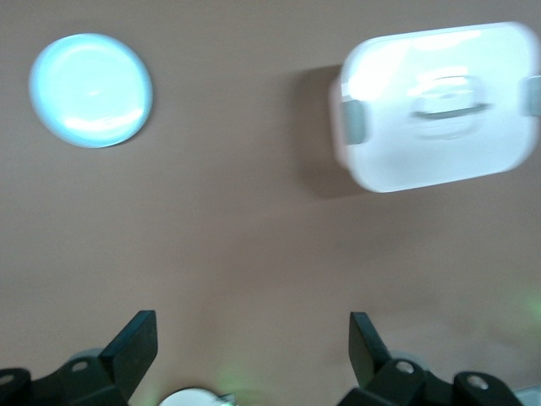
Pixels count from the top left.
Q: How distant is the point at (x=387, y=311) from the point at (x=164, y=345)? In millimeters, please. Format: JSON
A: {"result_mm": 507}
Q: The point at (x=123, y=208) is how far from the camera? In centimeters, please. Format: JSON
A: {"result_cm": 62.4}
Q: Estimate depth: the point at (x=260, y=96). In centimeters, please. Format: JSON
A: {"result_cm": 62.4}
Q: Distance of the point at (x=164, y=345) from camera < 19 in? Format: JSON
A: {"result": false}
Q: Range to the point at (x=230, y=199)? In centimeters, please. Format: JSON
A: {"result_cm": 65.4}
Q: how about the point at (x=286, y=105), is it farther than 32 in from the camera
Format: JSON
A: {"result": false}
